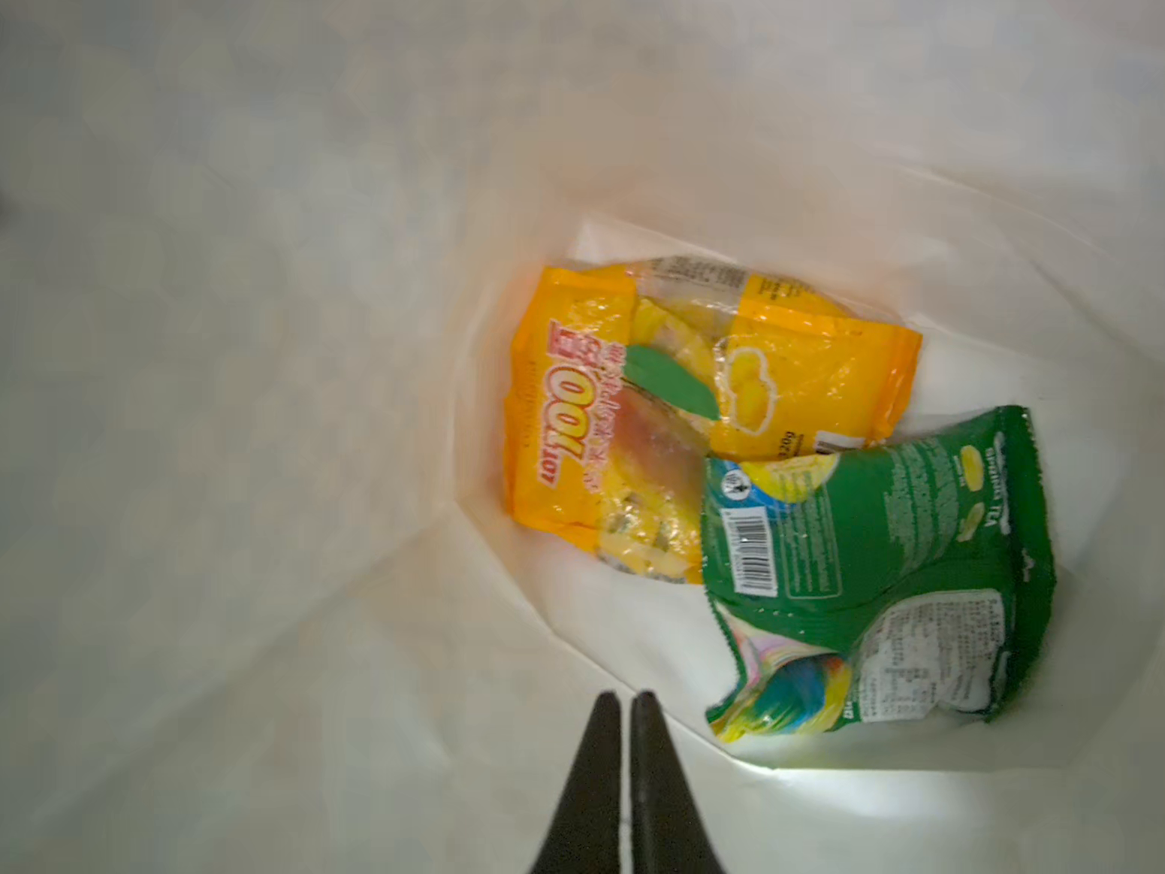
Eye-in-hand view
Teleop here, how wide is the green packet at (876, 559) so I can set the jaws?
14.9 cm
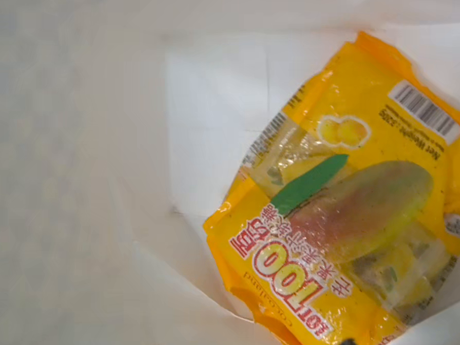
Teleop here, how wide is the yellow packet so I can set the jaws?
17.9 cm
